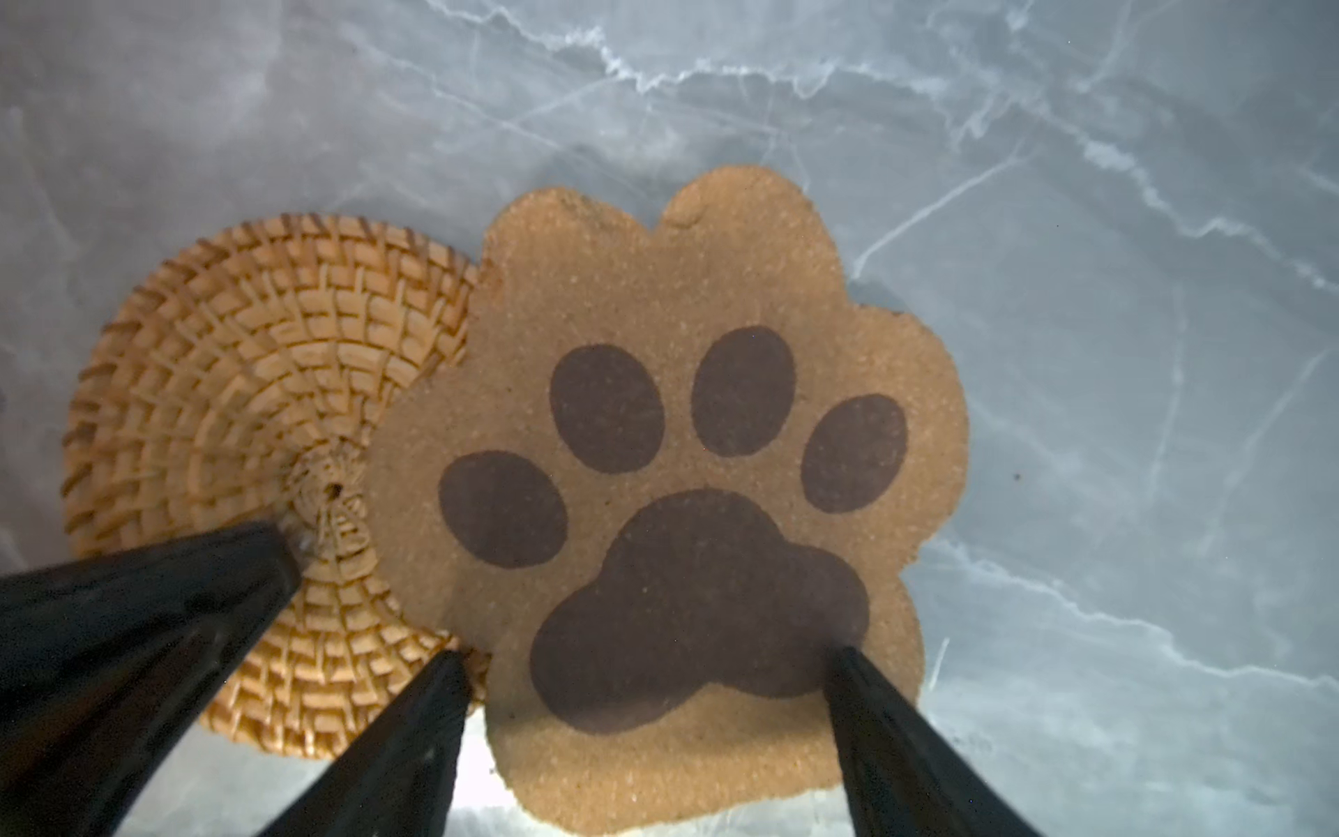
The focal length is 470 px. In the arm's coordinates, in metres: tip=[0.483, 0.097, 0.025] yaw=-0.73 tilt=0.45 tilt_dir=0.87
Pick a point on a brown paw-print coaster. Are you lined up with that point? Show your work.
Brown paw-print coaster: at (674, 471)
Where the gripper would land: (648, 673)
Gap right in the picture ~ 0.005 m
Gap up in the picture ~ 0.038 m
Picture right, in the arm's axes = (cos(yaw), sin(yaw)) = (cos(-0.73), sin(-0.73)) = (0.745, -0.667)
Picture up, in the arm's axes = (-sin(yaw), cos(yaw)) = (0.667, 0.745)
Move = gap right * picture right + gap up * picture up = 0.005 * (0.745, -0.667) + 0.038 * (0.667, 0.745) = (0.029, 0.025) m
Goal = tip + move = (0.483, 0.097) + (0.029, 0.025) = (0.512, 0.122) m
Distance to move = sqrt(0.029**2 + 0.025**2) = 0.038 m
Lined up (within 0.02 m)? 0.038 >= 0.02, so no
